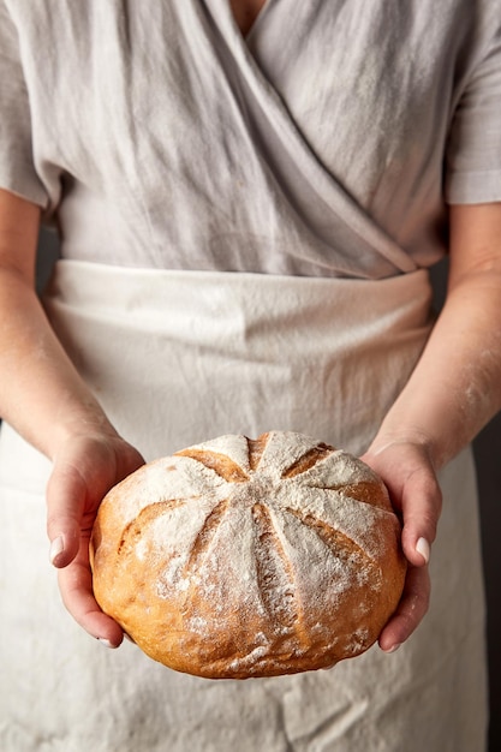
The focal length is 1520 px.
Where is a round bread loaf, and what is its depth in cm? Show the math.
Position in the image: (250, 556)
Endpoints: (91, 561), (401, 554)
Apparent size = sqrt((401 - 91)^2 + (561 - 554)^2) = 310 px
Real size ≈ 21.5 cm
Depth = focal length * real size / apparent size = 1520 * 21.5 / 310 = 105.4 cm
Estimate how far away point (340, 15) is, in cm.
122.1
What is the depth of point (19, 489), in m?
1.305
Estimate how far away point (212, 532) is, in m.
1.053
